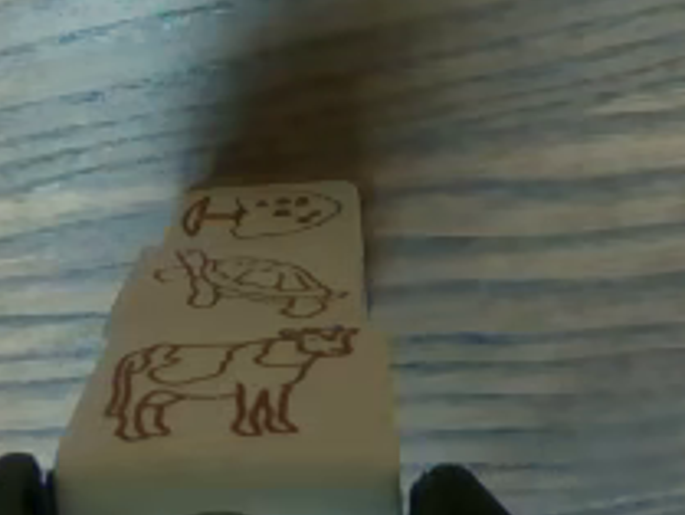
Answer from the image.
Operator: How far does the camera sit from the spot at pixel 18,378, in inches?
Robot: Somewhere near 7.4 in.
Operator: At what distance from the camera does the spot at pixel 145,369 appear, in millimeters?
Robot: The camera is 108 mm from the spot at pixel 145,369.
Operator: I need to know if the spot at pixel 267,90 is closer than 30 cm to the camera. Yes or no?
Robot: yes
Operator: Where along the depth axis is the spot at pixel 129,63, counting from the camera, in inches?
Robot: It's roughly 6.7 in from the lens.
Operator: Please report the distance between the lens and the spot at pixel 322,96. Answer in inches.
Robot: Close to 6.8 in.
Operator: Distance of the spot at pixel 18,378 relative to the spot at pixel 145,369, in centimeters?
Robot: Close to 9.0 cm.
